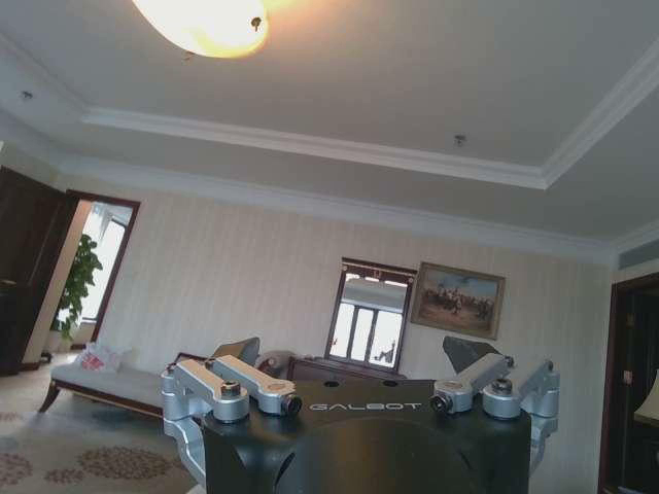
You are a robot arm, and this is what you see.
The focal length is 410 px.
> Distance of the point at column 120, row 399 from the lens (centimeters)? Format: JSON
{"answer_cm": 317.5}
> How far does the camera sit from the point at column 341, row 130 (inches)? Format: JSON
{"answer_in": 117.8}
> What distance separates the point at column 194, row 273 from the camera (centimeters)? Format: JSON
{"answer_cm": 407.0}
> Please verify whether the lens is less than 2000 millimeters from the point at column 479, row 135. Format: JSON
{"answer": false}
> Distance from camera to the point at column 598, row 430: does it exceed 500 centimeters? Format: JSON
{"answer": false}
